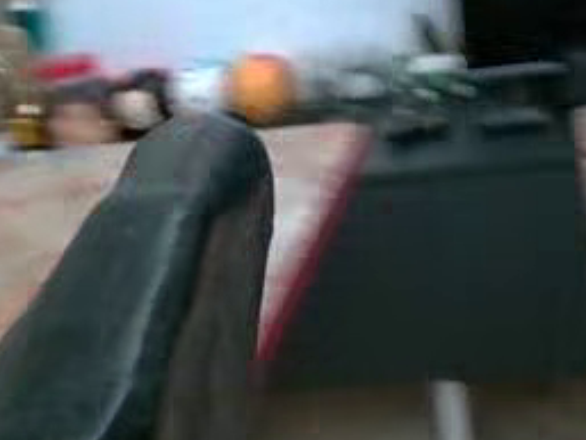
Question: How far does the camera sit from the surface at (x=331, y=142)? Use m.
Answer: The distance between the lens and the surface at (x=331, y=142) is 0.867 m.

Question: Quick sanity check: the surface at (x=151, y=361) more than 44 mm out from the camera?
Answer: yes

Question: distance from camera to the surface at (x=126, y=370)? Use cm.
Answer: The camera sees the surface at (x=126, y=370) at a depth of 6.1 cm.

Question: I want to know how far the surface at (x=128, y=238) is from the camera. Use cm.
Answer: The estimated depth of the surface at (x=128, y=238) from the camera is 7.2 cm.

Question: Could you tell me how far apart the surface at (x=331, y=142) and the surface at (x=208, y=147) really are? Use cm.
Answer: In the real scene, the surface at (x=331, y=142) and the surface at (x=208, y=147) are separated by 78.2 cm, point to point.

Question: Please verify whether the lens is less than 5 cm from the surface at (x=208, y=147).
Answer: no

